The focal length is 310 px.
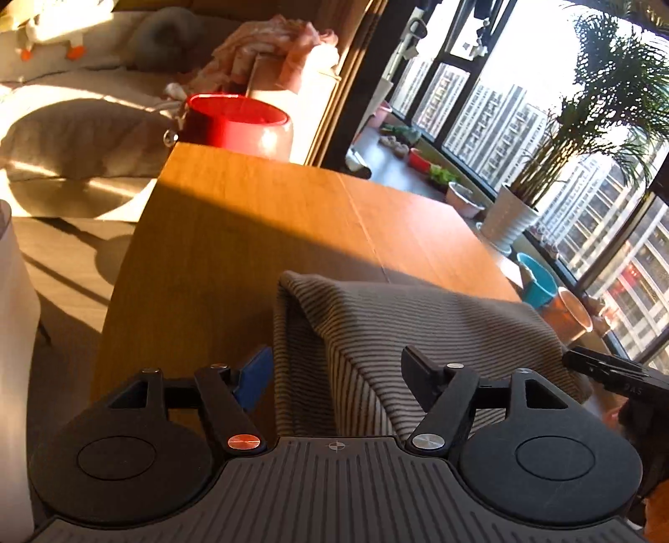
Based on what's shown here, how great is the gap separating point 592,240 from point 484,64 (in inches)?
74.45

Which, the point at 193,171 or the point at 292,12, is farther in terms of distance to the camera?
the point at 292,12

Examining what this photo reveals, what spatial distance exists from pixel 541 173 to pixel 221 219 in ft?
6.464

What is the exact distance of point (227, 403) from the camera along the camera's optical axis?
7.6 cm

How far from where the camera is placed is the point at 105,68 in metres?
0.789

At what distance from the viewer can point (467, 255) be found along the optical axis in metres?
0.475

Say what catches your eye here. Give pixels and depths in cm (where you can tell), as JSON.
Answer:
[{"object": "wooden table", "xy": [251, 234], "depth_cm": 31.1}, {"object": "striped garment", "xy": [418, 326]}]

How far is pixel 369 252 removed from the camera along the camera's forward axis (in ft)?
1.206

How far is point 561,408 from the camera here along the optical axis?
2.59 inches

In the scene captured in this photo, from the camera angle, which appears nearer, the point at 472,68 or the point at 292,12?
the point at 292,12

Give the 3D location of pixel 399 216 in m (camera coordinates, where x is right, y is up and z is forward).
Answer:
(0.099, 0.092, 0.473)

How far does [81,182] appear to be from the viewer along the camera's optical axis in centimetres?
65.4

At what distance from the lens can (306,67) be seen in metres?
0.652

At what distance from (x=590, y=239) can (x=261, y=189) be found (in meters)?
2.126

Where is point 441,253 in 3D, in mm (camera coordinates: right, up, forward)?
(154, 33, 440)

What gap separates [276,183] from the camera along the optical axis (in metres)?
0.405

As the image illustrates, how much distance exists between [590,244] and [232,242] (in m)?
2.183
